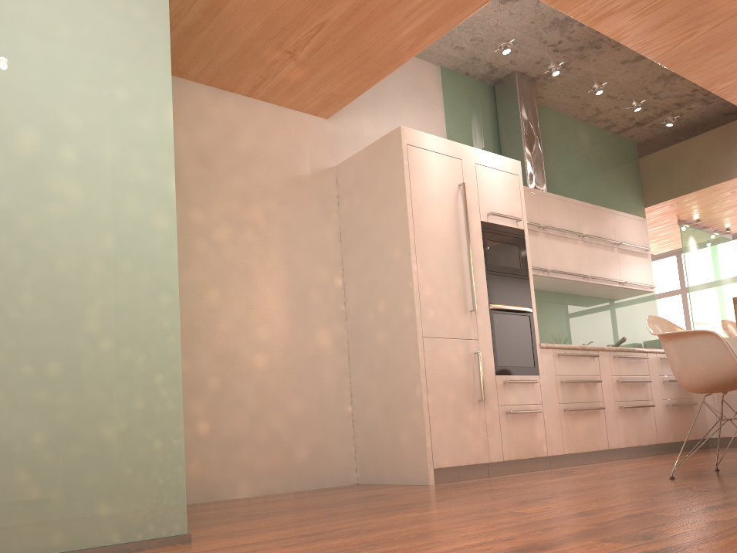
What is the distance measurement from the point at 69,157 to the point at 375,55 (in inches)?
98.9

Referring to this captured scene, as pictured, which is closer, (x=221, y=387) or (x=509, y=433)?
(x=221, y=387)

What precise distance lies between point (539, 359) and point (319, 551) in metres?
3.35

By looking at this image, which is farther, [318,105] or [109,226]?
[318,105]

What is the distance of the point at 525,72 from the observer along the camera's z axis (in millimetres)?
6247

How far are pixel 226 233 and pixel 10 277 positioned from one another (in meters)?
2.33

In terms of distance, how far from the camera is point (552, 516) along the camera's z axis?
2204 mm

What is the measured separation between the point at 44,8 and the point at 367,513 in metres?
2.13

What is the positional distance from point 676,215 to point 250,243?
5.67 m

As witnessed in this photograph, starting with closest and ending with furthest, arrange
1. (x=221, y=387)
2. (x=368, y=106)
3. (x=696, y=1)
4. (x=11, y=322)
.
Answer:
1. (x=11, y=322)
2. (x=221, y=387)
3. (x=696, y=1)
4. (x=368, y=106)

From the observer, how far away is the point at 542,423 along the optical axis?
473cm

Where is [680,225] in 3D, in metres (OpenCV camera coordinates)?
(3.70, -0.59, 8.21)

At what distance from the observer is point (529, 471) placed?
456 centimetres

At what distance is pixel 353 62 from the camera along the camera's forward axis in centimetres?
440

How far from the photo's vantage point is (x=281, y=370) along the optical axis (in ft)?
14.3

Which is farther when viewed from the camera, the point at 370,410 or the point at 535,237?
the point at 535,237

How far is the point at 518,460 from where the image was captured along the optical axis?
4516mm

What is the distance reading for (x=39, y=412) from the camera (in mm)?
2001

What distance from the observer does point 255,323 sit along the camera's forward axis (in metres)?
4.33

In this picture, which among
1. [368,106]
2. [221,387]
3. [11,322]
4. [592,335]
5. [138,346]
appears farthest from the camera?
[592,335]

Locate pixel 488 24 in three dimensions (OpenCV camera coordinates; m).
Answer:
(0.93, -1.93, 5.50)

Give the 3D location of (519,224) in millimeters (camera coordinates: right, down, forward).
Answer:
(1107, -376, 5062)

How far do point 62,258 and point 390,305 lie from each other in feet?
8.32
